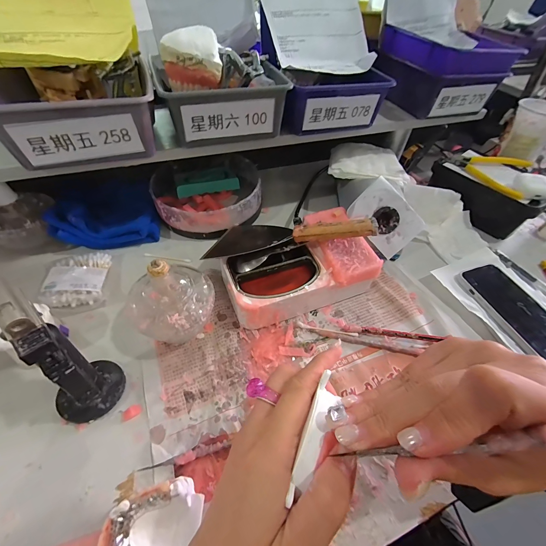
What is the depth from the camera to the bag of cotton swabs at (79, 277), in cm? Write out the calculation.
Opposite edges: (39, 299), (111, 256)
Real size across the view ≈ 11.0 cm
Size in the image = √((111 - 39)² + (299 - 256)²) = 84 px
Focal length ≈ 270 px
Distance from the camera = focal length × real size / size in the image = 270 × 11.0 / 84 = 35.4 cm
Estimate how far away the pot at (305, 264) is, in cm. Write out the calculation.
Opposite edges: (228, 294), (369, 244)
Real size across the view ≈ 20.2 cm
Size in the image = √((369 - 228)² + (294 - 244)²) = 150 px
Distance from the camera = focal length × real size / size in the image = 270 × 20.2 / 150 = 36.4 cm
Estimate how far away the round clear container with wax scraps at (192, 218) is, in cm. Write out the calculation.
Opposite edges: (150, 194), (262, 194)
Real size across the view ≈ 19.4 cm
Size in the image = 262 - 150 = 112 px
Distance from the camera = focal length × real size / size in the image = 270 × 19.4 / 112 = 46.8 cm
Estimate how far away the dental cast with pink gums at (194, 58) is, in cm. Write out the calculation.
Opposite edges: (190, 26), (190, 90)
Real size across the view ≈ 7.3 cm
Size in the image = 90 - 26 = 64 px
Distance from the camera = focal length × real size / size in the image = 270 × 7.3 / 64 = 30.8 cm
